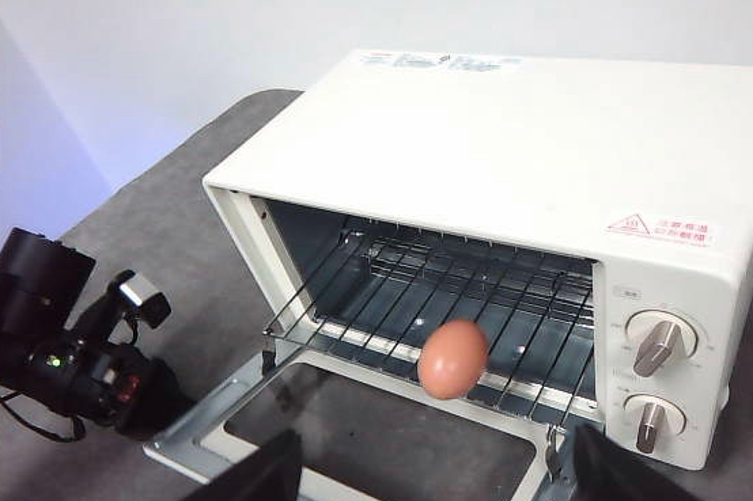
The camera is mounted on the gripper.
1. Compared with the jaws, is the egg on the left or the right?
That's right.
2. In the approach direction, what's the distance between the fingertips and the egg?
I'd say 257 millimeters.
